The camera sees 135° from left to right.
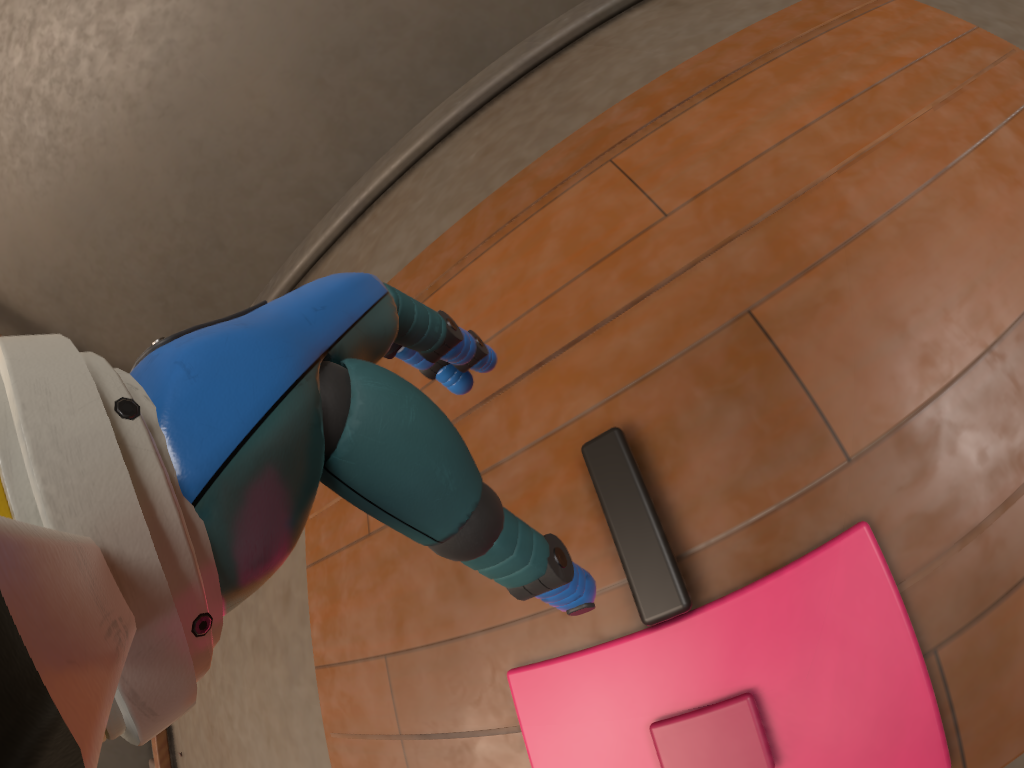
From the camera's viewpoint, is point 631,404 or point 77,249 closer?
point 631,404

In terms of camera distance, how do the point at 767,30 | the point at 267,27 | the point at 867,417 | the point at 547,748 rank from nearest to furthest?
the point at 867,417
the point at 547,748
the point at 767,30
the point at 267,27

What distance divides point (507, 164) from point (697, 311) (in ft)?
1.770

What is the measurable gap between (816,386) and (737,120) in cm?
32.2

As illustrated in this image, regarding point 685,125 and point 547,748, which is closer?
point 547,748

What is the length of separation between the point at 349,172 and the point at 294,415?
132.7 cm

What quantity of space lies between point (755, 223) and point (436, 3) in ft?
3.461

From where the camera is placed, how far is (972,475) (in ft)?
0.514

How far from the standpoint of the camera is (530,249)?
0.487m

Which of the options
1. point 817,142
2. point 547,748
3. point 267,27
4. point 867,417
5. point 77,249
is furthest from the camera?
point 77,249

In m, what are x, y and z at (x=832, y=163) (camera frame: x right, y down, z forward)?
(0.296, -0.204, 0.290)

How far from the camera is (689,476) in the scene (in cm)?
28.3

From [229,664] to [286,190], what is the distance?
50.48 inches

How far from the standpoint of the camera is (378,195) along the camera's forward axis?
1.037 m

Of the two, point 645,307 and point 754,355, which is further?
point 645,307

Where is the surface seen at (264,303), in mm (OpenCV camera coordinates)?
(-59, -19, 92)

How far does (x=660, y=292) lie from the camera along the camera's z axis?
1.175 feet

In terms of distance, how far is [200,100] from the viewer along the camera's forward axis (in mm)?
804

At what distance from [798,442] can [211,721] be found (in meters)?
1.266

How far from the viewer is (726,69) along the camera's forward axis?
415 millimetres

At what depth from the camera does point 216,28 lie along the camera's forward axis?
66.9cm

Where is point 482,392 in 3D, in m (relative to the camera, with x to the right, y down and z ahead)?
(-0.030, 0.009, 0.440)

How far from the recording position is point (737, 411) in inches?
11.01
